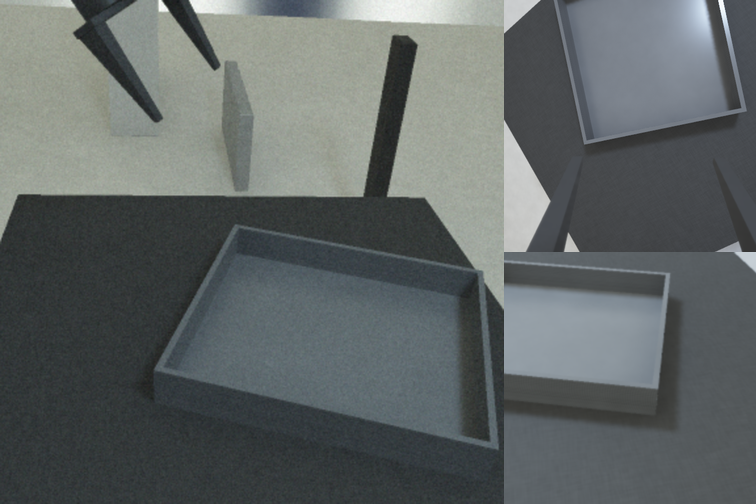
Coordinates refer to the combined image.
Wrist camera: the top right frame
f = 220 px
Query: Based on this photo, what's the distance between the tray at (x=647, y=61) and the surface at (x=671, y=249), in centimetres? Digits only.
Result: 31.5
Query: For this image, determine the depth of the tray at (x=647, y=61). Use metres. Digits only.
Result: 0.356
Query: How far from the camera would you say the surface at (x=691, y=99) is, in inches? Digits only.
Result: 13.5
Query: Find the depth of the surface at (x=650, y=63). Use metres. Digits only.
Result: 0.355
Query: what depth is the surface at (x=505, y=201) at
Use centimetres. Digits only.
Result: 131.6
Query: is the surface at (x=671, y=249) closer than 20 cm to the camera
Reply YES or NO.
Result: NO
